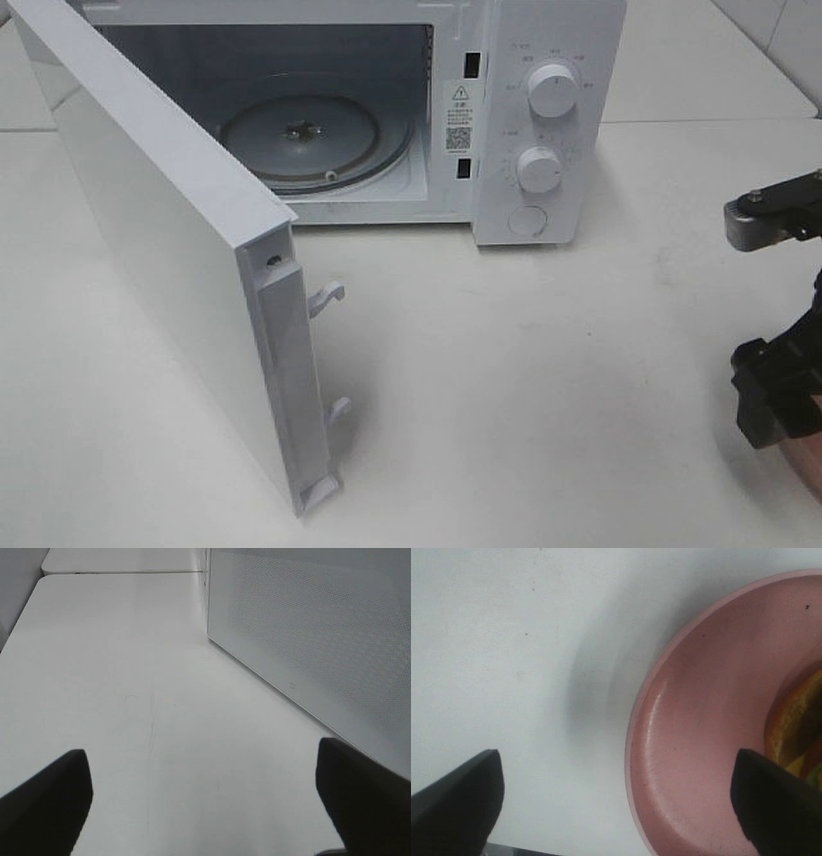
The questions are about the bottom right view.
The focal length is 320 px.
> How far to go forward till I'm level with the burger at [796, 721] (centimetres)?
Estimated 6.3 centimetres.
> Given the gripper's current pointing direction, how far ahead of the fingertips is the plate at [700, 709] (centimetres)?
The plate at [700, 709] is 8.1 centimetres ahead.
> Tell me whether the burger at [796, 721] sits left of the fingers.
No
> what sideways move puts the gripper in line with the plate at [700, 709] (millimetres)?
About 54 millimetres to the right.
